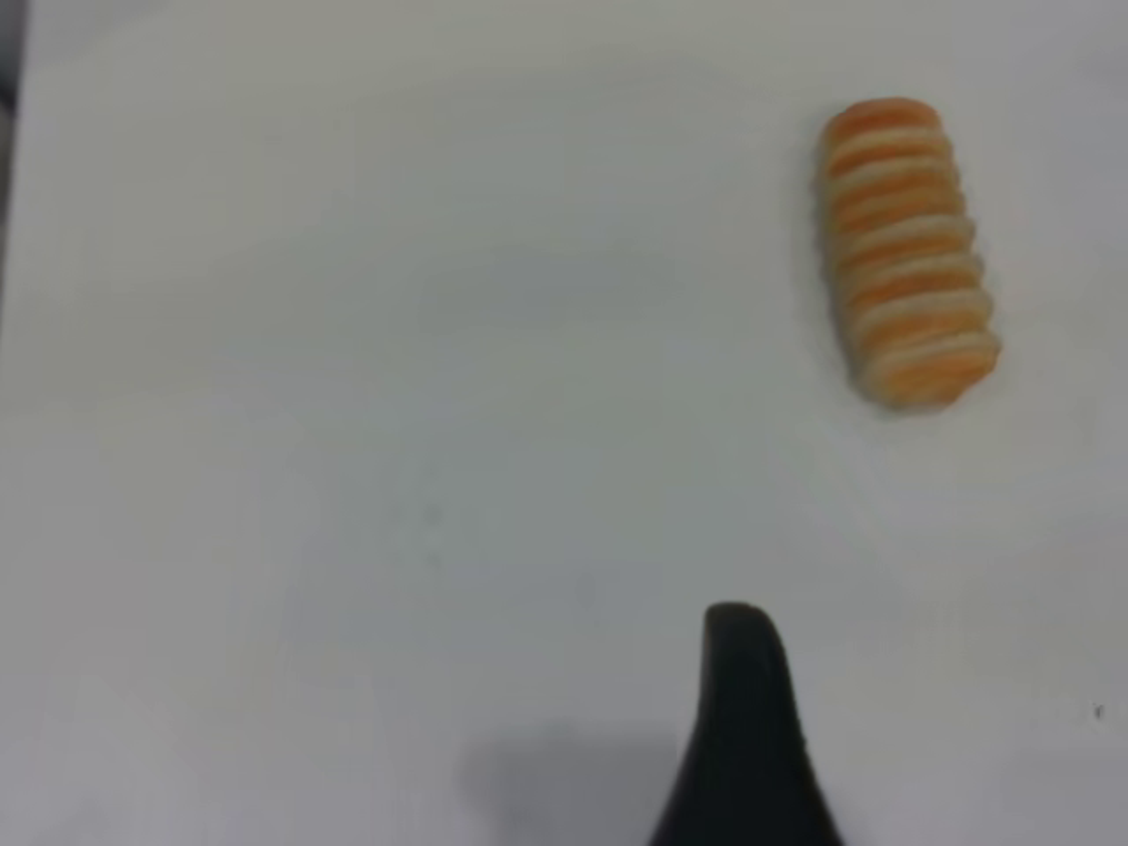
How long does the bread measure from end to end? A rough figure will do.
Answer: 148 mm
